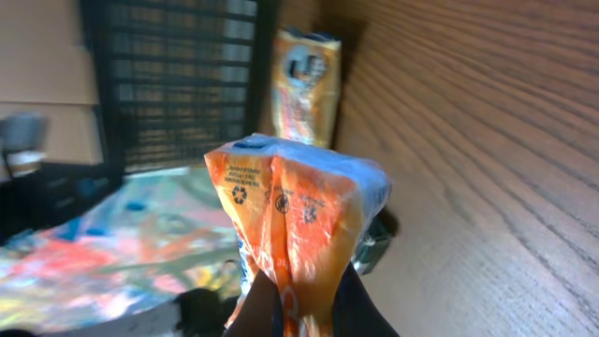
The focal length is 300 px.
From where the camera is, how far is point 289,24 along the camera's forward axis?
45.9cm

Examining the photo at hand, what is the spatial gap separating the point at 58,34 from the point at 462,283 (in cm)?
77.4

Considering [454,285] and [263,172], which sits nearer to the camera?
[263,172]

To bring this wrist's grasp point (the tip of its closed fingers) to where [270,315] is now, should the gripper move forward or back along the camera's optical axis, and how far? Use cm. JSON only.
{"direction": "back", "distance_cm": 3.5}

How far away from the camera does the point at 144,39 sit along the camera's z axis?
0.433 meters

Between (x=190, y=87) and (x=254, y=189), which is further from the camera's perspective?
(x=190, y=87)

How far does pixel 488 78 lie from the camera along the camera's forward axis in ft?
0.618

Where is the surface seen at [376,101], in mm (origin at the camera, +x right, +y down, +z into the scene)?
(75, -62, 286)

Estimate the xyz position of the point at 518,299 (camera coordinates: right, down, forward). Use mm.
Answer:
(131, 78, 178)

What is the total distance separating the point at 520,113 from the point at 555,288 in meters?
0.097

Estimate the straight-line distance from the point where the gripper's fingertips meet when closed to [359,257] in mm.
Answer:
196

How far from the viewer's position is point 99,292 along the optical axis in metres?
1.182

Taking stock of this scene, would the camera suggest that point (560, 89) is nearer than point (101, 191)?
Yes

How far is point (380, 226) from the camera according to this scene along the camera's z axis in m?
0.279

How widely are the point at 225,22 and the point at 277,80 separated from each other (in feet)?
0.568

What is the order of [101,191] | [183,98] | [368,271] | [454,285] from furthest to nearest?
[183,98] → [101,191] → [368,271] → [454,285]

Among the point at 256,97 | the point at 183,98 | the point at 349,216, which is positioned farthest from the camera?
the point at 256,97

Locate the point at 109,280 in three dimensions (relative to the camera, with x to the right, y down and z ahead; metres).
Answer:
(-0.731, 0.440, 1.171)

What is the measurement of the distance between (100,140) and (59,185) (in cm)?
18.9

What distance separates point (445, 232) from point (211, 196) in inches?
39.66

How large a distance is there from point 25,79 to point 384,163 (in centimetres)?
73.0

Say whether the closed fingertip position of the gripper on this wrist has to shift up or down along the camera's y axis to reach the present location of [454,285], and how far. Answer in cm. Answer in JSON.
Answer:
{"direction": "down", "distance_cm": 5.1}

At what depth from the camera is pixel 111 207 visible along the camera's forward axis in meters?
1.020

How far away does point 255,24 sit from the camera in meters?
0.489

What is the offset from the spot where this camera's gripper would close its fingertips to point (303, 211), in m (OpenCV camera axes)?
(0.002, -0.024, -0.017)

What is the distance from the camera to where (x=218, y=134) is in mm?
563

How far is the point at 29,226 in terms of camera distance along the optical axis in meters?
0.300
